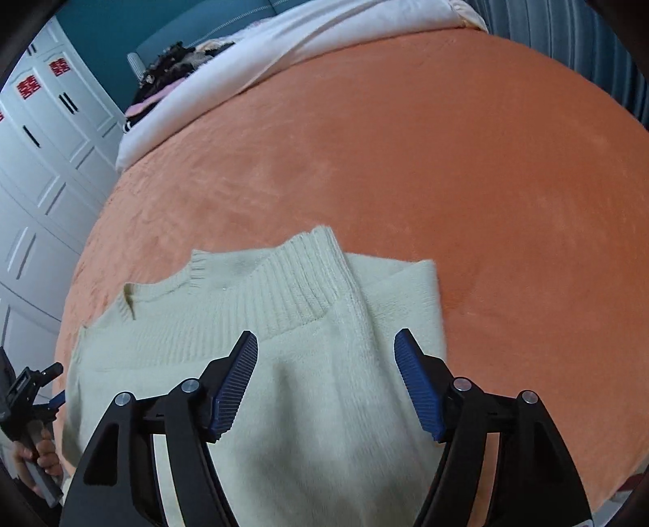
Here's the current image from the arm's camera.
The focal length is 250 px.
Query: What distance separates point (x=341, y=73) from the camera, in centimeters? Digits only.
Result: 43.5
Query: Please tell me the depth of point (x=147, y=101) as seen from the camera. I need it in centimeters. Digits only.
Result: 62.7
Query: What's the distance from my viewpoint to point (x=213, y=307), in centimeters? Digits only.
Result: 20.2
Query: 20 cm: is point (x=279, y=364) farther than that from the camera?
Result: no
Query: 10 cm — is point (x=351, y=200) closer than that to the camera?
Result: no
